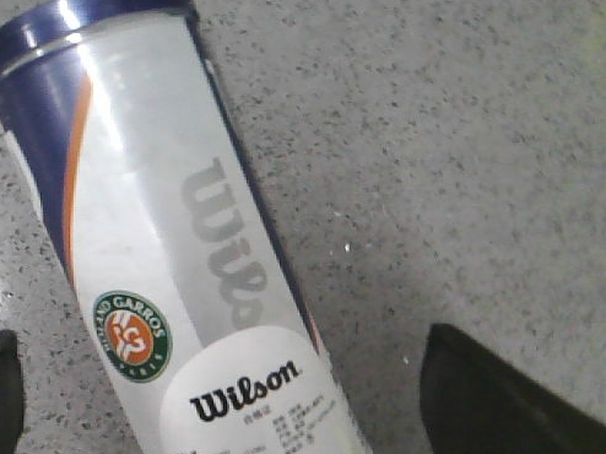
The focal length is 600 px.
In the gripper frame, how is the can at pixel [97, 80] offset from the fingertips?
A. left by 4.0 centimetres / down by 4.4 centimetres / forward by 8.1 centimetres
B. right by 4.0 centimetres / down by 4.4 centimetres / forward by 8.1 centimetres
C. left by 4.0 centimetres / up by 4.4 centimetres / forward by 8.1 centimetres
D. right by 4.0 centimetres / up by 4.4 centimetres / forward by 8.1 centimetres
C.
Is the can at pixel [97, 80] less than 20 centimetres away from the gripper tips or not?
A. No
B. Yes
B.
